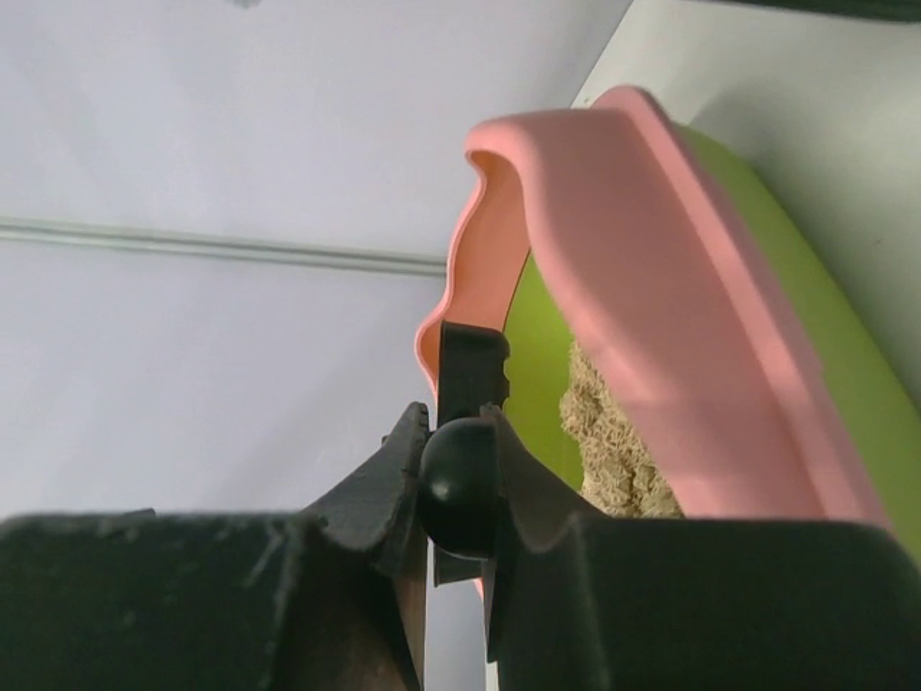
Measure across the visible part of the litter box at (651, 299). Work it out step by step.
Physical span ≈ 25.3 cm
Edge pixels: (451, 249), (884, 358)
Apparent span = √((884 − 451)² + (358 − 249)²) = 447 px
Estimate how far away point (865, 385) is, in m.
0.198
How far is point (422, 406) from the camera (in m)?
0.142
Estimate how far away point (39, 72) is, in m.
0.569
